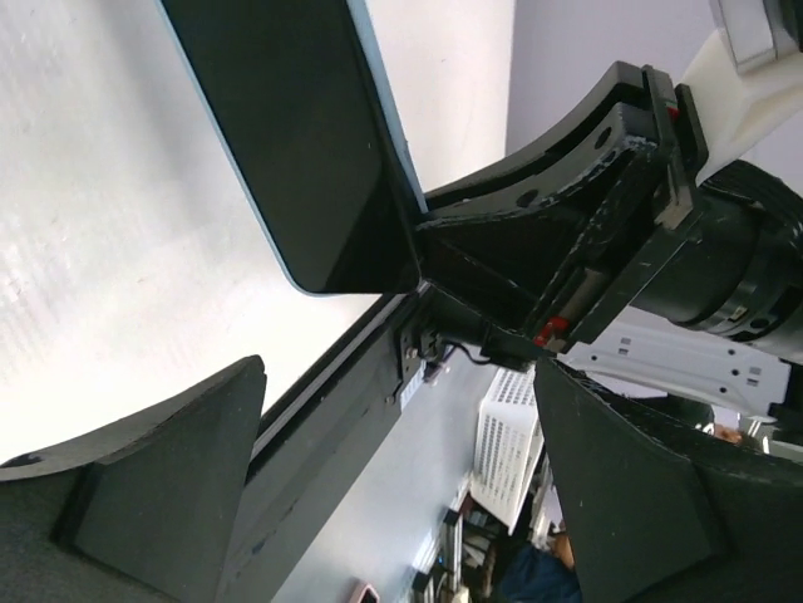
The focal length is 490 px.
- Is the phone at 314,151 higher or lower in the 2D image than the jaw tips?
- The phone at 314,151 is higher in the 2D image.
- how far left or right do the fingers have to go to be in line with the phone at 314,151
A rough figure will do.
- 0.03 meters to the left or so.
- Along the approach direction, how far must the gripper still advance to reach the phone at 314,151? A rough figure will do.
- Roughly 0.09 meters.
